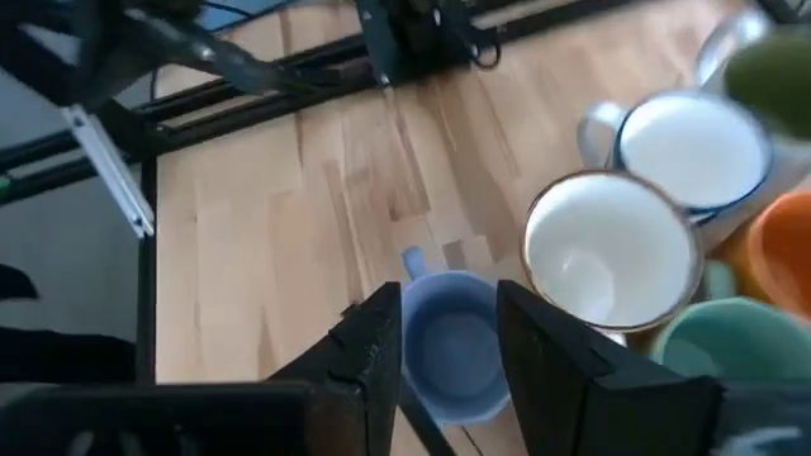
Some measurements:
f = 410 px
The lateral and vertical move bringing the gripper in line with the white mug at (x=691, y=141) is one hundred sixty millimetres right and nineteen millimetres up.
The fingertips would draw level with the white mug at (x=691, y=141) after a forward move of one hundred fifty-six millimetres.
